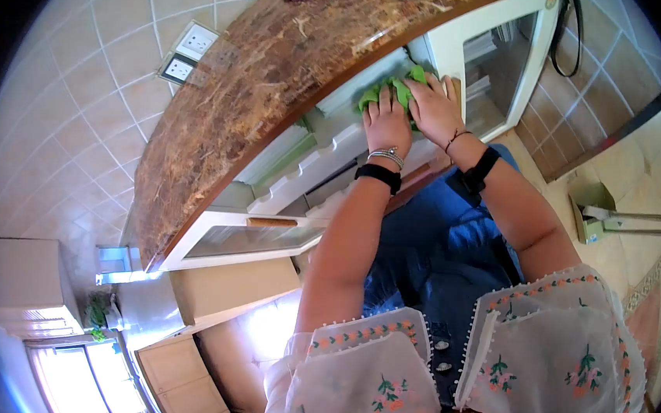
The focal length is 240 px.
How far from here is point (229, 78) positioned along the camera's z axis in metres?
0.377

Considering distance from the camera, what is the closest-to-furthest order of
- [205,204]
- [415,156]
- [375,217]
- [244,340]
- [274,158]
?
[375,217]
[205,204]
[274,158]
[415,156]
[244,340]

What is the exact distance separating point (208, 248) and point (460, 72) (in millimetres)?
892

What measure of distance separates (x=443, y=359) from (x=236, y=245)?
2.868 feet

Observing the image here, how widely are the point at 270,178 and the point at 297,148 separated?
10.6 centimetres

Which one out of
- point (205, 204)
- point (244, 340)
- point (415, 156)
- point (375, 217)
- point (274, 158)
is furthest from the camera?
point (244, 340)

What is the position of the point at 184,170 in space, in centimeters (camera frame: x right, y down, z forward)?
(-30.2, -7.8, 42.4)

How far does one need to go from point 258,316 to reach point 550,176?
1929 mm

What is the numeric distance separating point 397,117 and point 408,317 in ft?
1.004

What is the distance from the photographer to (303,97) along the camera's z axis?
29.5 centimetres

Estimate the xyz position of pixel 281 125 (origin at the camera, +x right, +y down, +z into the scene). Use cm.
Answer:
(-7.2, -11.8, 32.8)

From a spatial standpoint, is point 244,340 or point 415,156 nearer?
point 415,156

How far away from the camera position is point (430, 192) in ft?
2.280

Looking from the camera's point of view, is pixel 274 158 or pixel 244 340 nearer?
pixel 274 158

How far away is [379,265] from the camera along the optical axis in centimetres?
60.1

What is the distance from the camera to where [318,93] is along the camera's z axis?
0.981ft

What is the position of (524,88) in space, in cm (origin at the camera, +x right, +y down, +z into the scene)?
(58.8, -38.1, 48.6)

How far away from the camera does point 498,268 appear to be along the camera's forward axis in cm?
38.7

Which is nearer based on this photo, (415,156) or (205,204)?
(205,204)

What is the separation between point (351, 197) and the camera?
0.336m

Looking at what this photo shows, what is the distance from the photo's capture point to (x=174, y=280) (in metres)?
0.669

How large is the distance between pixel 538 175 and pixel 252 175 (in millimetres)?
1164

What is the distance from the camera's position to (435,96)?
33.1 centimetres
